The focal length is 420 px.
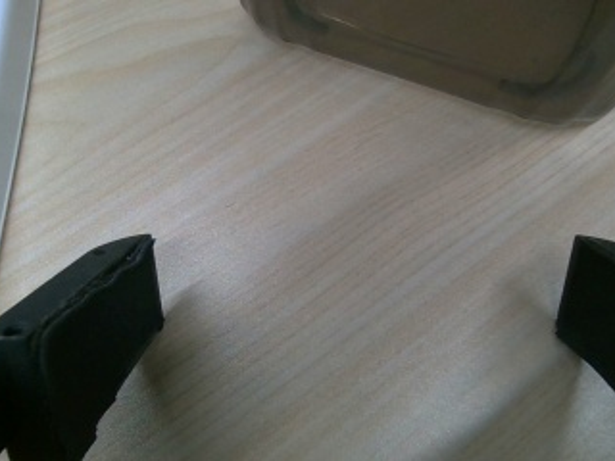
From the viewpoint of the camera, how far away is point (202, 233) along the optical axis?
0.11 meters

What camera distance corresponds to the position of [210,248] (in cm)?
10.9

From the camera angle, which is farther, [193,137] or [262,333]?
[193,137]

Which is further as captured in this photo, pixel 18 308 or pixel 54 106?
pixel 54 106

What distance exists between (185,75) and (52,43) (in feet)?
0.17

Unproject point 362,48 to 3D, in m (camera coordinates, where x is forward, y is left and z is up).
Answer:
(0.137, -0.018, 0.060)

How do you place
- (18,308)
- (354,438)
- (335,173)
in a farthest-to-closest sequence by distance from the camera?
(335,173), (354,438), (18,308)

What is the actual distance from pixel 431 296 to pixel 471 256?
0.02 meters

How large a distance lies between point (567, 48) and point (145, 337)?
0.13 m

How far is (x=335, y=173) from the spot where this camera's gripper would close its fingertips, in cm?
2.4

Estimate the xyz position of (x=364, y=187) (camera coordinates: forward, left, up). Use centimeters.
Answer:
(11.5, -1.6, 1.2)

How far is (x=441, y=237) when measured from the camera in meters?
0.11

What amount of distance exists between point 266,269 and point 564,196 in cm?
8.3

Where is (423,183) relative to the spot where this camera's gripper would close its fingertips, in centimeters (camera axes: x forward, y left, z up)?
(0.2, -1.9, 2.1)

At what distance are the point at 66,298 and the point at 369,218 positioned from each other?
72 mm

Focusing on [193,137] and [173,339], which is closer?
[173,339]

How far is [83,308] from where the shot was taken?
0.07 metres

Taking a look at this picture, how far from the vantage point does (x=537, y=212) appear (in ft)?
0.36

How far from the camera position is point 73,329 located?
6.5 centimetres

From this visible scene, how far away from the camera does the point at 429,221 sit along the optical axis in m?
0.11

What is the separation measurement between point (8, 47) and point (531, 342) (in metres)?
0.18

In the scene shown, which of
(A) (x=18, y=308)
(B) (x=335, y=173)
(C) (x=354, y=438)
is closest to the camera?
(A) (x=18, y=308)

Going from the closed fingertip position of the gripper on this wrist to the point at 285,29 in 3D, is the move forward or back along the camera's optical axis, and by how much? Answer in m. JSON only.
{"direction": "forward", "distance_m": 0.029}

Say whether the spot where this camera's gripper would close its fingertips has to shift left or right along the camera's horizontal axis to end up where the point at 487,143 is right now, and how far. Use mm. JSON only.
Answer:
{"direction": "right", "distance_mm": 39}

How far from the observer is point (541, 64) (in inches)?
4.59

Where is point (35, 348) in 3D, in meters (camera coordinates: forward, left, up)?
(0.059, 0.038, -0.016)

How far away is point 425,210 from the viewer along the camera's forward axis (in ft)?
0.36
